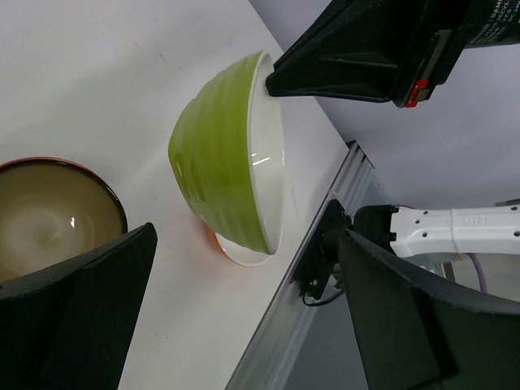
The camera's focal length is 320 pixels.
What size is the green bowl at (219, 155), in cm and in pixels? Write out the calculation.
Physical span ≈ 8.9 cm
Edge pixels: (222, 71), (230, 240)
Span in the image = √((230 - 222)² + (240 - 71)²) = 169 px
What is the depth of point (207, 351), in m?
0.41
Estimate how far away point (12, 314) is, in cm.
6.4
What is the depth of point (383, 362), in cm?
9.4
